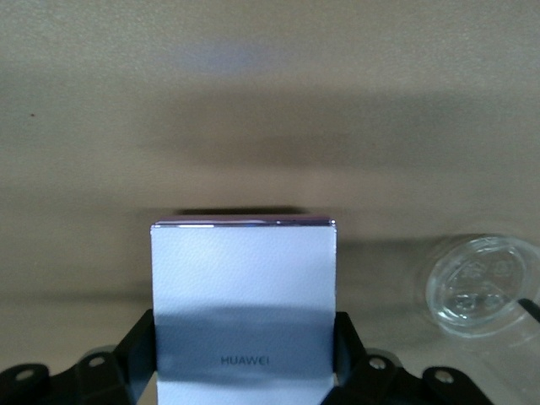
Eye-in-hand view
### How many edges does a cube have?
12 edges

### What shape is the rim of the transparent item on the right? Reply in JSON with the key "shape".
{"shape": "round"}

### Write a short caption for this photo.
A black gripper holds a white item marked HUAWEI above a plain, pale surface.

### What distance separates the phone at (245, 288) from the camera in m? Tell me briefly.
Around 0.130 metres.

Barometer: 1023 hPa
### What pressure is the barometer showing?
1023 hPa

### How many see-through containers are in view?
Just one

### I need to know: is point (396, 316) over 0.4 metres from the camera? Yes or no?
no

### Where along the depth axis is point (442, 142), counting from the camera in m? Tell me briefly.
Somewhere near 0.146 metres.

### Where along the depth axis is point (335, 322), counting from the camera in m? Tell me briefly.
It's roughly 0.137 metres from the lens.

